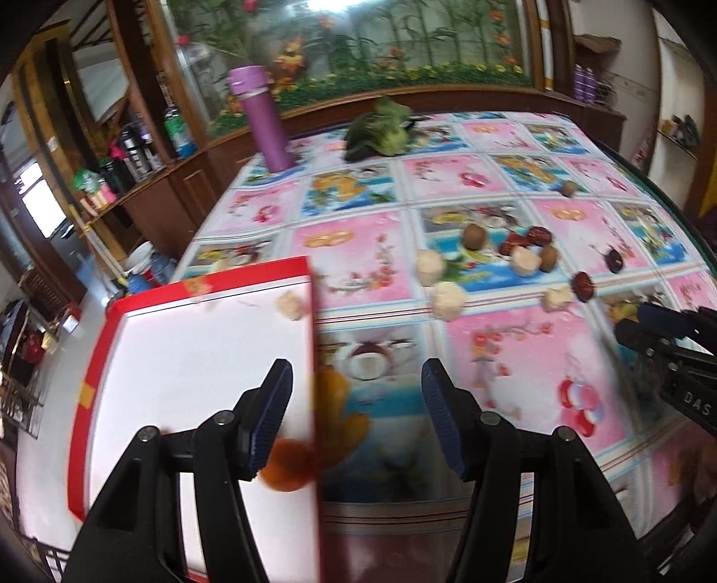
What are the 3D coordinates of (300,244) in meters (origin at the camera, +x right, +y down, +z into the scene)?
(-0.061, -0.057, 0.299)

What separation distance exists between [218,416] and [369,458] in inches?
4.25

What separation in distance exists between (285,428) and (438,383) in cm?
11.8

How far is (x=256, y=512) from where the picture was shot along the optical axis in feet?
0.41

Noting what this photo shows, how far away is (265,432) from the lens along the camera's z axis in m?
0.08

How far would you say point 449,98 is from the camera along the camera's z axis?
3.227 ft

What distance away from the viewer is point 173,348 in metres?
0.22

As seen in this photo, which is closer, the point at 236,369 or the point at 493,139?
the point at 236,369

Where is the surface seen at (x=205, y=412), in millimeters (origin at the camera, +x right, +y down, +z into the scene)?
(-116, 90, 175)

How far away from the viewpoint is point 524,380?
154 mm

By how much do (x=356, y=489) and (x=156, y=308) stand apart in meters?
0.28

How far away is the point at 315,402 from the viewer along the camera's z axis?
162 millimetres

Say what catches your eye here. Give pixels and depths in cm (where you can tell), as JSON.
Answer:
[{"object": "orange", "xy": [287, 467], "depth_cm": 12.3}, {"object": "red tray", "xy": [306, 322]}]

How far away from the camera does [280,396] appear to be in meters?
0.10

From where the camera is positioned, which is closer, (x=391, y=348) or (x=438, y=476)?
(x=438, y=476)

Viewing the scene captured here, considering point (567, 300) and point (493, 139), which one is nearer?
point (567, 300)

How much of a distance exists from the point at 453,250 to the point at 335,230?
0.13 meters

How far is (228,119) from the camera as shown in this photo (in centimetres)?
108.2
